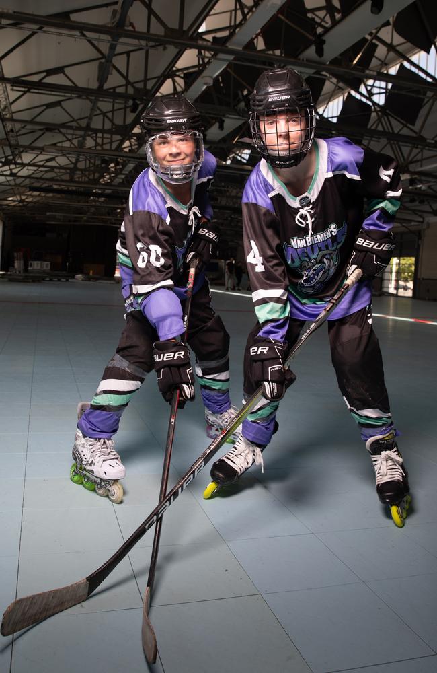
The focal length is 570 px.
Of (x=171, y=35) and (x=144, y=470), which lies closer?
(x=144, y=470)

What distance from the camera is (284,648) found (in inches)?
57.5

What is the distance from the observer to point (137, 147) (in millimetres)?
16719

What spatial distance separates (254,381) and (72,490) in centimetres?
92

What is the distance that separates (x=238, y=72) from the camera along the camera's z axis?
36.9 ft

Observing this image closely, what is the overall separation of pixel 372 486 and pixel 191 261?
1.33 meters

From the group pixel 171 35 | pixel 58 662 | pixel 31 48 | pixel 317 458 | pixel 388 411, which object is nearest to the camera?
pixel 58 662

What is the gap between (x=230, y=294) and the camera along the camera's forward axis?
20906mm

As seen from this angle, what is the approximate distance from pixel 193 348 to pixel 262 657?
172 centimetres

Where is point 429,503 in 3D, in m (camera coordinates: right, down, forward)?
(0.91, 0.72, 2.45)

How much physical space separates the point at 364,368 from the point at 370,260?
0.44 metres

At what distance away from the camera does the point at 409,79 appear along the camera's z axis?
353 inches

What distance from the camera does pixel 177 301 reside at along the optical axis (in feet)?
7.34

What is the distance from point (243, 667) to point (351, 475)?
1.47m

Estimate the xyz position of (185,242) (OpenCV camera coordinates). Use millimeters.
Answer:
(-147, -423, 2568)

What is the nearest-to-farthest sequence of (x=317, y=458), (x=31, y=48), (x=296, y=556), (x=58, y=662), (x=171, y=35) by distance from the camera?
(x=58, y=662), (x=296, y=556), (x=317, y=458), (x=171, y=35), (x=31, y=48)

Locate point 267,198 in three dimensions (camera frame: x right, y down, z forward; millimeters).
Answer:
(192, -541, 2236)

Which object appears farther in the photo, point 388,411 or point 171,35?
point 171,35

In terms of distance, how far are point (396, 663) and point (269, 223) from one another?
60.6 inches

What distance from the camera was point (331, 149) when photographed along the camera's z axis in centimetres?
222

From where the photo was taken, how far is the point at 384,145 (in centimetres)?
1434

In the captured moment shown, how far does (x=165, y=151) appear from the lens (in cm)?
232

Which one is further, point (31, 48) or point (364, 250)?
point (31, 48)
